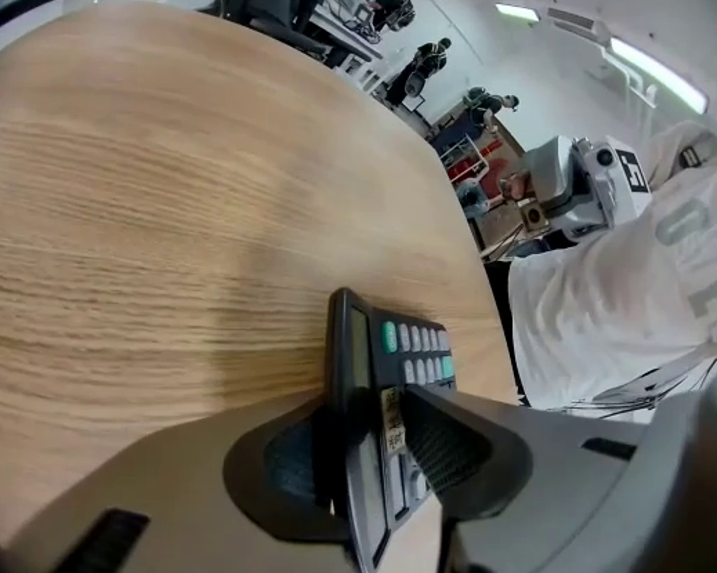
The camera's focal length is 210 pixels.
**Question:** 500 mm — is the surface at column 404, row 269 closer than that to the camera?
**Answer:** yes

**Question:** the depth at the surface at column 301, row 122? Tell me briefly.
**Answer:** It's about 182 mm away.

**Question:** depth of the surface at column 296, row 265
Tell me briefly.
**Answer:** Approximately 129 mm.

**Question:** Who is nearer to the camera, the surface at column 485, row 142 or the surface at column 281, row 379? Tell me briefly.
**Answer:** The closer one is the surface at column 281, row 379.

**Question:** Compute the depth of the surface at column 260, row 359 in camera coordinates. Tell me briefly.
**Answer:** Somewhere near 97 mm.

**Question:** Give the depth of the surface at column 221, row 282 relative to the camera. Tell me briefly.
**Answer:** Looks like 98 mm.

**Question:** How far would I have to move to get from the surface at column 260, row 359 to the surface at column 281, row 379 in a straight line? Tell me briefly.
**Answer:** About 15 mm, straight-line.

